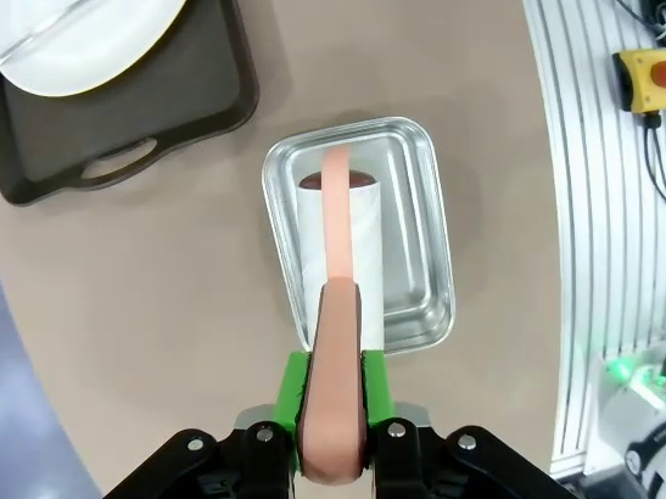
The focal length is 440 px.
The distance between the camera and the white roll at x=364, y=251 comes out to 8.1 inches.
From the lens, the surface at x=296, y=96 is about 14.0 inches away.
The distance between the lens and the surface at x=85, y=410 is 17.7 inches.
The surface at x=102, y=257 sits 15.7 inches from the camera.
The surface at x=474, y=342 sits 16.1 inches from the camera.
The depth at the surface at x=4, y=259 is 15.8 inches.
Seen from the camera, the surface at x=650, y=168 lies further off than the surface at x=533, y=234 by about 4.6 inches.
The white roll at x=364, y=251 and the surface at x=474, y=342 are 10.0 inches apart.
